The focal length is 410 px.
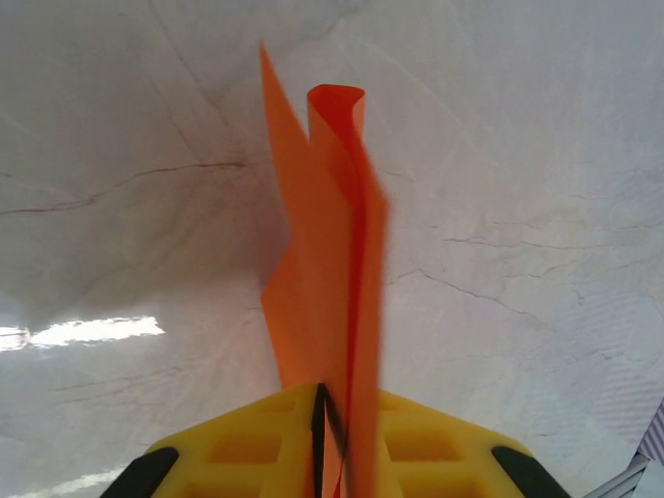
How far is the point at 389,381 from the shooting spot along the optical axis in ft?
0.573

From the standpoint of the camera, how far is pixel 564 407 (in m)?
0.290

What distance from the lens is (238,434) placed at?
7.0 centimetres

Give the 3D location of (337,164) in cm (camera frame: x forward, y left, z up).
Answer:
(9.8, -0.3, 2.1)

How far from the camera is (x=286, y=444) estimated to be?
0.064m

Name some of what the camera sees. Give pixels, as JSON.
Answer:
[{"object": "plane", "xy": [327, 239]}]

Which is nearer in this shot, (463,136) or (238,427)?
(238,427)

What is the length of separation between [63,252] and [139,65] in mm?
46

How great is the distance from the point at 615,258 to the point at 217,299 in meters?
0.244

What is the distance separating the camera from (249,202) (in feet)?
0.372

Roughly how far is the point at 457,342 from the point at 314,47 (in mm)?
143

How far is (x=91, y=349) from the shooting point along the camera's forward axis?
105mm

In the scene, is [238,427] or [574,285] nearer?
[238,427]

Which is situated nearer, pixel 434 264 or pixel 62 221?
pixel 62 221

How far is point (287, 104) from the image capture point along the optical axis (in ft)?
0.352

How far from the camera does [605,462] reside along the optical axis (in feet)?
1.305

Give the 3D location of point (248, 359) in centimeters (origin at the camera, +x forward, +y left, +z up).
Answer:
(13.2, 2.6, -3.5)

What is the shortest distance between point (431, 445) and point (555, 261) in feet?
0.575
